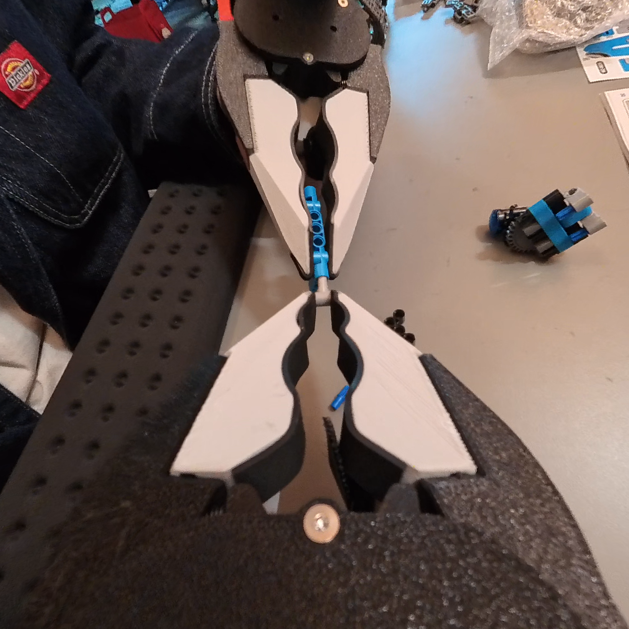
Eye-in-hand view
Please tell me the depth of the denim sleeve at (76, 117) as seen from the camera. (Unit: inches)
9.6 in.
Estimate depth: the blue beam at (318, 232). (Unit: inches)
6.3 in.
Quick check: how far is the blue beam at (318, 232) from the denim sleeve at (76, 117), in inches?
8.8 in.
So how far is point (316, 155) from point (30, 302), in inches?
8.5 in.
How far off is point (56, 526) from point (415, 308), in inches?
9.3 in.
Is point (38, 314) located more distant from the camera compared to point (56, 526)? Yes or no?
Yes.
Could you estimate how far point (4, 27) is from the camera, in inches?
8.2 in.
